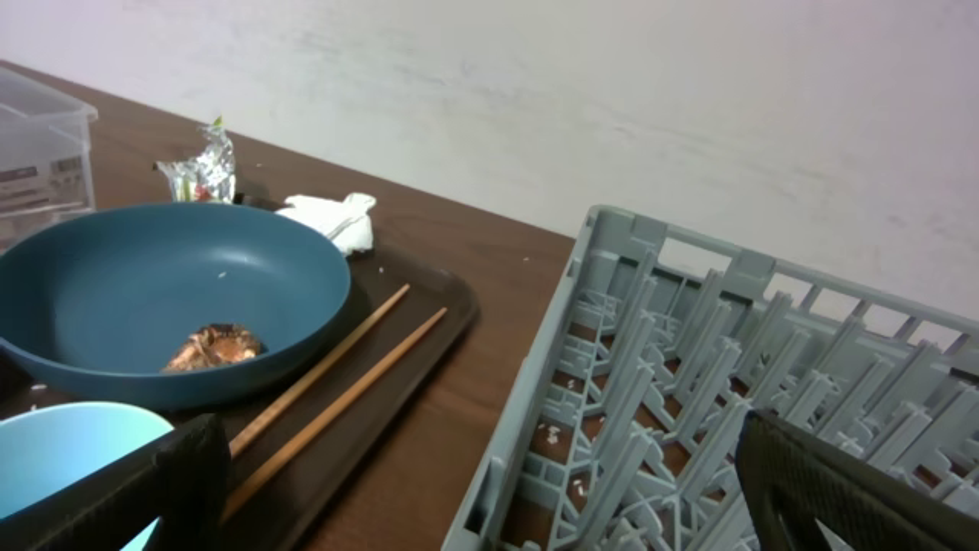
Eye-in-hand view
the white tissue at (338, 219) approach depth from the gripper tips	372 millimetres
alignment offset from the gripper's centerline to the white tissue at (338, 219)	left: 140 millimetres, down: 77 millimetres
